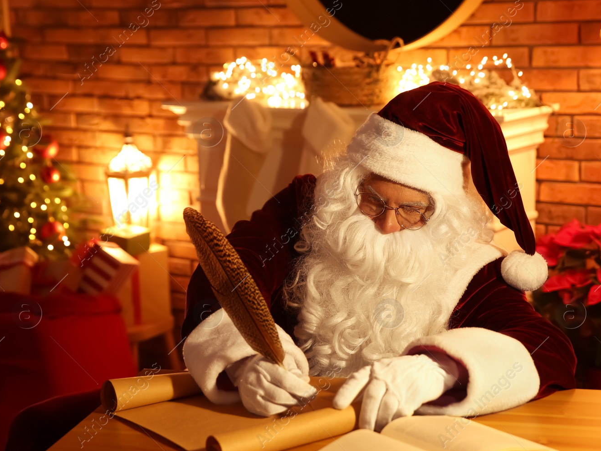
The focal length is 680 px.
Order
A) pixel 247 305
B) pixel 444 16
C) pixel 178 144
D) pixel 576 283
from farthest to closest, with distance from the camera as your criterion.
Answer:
1. pixel 178 144
2. pixel 444 16
3. pixel 576 283
4. pixel 247 305

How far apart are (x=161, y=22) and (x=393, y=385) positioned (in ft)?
10.5

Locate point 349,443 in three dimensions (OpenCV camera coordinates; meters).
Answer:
(0.07, 0.34, 1.04)

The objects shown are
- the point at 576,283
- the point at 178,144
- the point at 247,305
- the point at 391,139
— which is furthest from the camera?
the point at 178,144

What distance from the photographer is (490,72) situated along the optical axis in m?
2.75

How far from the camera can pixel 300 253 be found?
1.77 metres

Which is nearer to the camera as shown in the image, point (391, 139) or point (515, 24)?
point (391, 139)

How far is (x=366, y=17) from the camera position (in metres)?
3.11

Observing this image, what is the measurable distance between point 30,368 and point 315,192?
4.84 ft

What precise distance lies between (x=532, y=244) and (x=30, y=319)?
1848mm

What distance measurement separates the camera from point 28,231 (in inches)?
149

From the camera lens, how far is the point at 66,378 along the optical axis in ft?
8.24

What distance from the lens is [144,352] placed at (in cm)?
385

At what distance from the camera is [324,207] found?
1.64 m

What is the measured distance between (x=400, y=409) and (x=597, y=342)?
1698 mm

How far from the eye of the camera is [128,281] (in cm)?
310

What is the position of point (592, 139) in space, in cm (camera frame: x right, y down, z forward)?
(122, -36, 283)

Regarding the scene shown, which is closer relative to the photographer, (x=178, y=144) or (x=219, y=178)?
(x=219, y=178)

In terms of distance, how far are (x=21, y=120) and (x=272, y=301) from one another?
8.63 feet

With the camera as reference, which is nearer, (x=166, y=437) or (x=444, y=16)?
(x=166, y=437)

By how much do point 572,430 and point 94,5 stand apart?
146 inches

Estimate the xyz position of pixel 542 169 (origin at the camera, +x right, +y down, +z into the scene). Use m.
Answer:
(1.06, -0.24, 2.95)

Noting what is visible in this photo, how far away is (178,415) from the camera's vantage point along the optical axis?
3.88 ft
